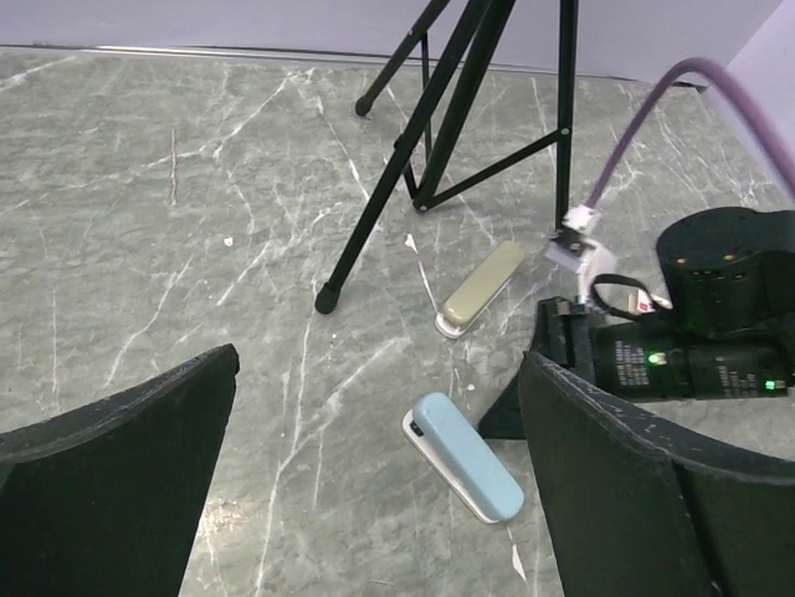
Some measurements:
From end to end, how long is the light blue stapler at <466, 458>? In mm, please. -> Approximately 107 mm.
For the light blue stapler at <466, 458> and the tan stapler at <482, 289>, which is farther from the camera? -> My answer is the tan stapler.
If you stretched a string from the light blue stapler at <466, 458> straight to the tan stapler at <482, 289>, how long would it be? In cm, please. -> About 15.1 cm apart.
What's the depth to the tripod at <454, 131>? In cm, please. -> The depth is 43.1 cm.
